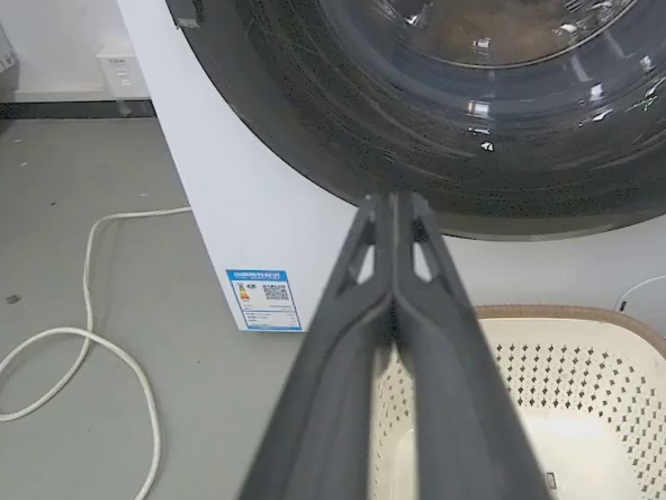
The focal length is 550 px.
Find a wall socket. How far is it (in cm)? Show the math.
Location: (117, 61)
Edges: (112, 47), (132, 98)
Span in the image = sqrt((132 - 112)^2 + (98 - 47)^2) = 55 px
Real span ≈ 10.2 cm
Depth = focal length * real span / span in the image = 550 * 10.2 / 55 = 102.0 cm
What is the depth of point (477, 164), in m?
0.434
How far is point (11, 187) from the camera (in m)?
0.964
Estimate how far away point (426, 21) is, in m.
0.452
